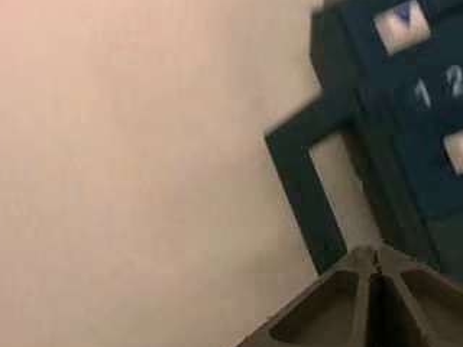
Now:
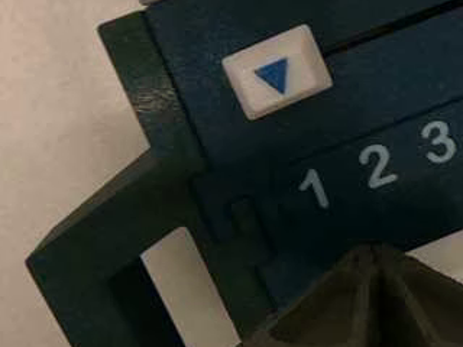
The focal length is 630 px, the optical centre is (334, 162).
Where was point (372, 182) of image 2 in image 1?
[454, 90]
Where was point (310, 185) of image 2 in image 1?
[420, 90]
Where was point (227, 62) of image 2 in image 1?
[376, 19]
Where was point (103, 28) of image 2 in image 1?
[312, 14]
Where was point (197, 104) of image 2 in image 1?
[359, 47]
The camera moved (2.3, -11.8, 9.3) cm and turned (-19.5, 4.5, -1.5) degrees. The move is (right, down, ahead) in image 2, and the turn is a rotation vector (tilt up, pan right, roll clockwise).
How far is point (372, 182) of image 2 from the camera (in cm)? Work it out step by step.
Same point in image 1: (454, 90)
Lens distortion: small
Corrected for the turn = (454, 90) rotated by (19.5, -4.5, 1.5) degrees = (418, -140)
Disparity in y = -140 - 182 = -322 px
Pixels from centre = -140 - 162 = -302 px
Depth = (focal length * move down - pixels from centre * move ahead) / disparity = (630 * (-11.8) - (-302) * 9.3) / (-322) = (-7434 - (-2808.6)) / (-322) = -4625.4 / (-322) = 14.4 cm
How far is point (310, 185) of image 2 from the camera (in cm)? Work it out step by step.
Same point in image 1: (420, 90)
Lens distortion: small
Corrected for the turn = (420, 90) rotated by (19.5, -4.5, 1.5) degrees = (381, -142)
Disparity in y = -142 - 185 = -327 px
Pixels from centre = -142 - 162 = -304 px
Depth = (focal length * move down - pixels from centre * move ahead) / disparity = (630 * (-11.8) - (-304) * 9.3) / (-327) = (-7434 - (-2827.2)) / (-327) = -4606.8 / (-327) = 14.1 cm
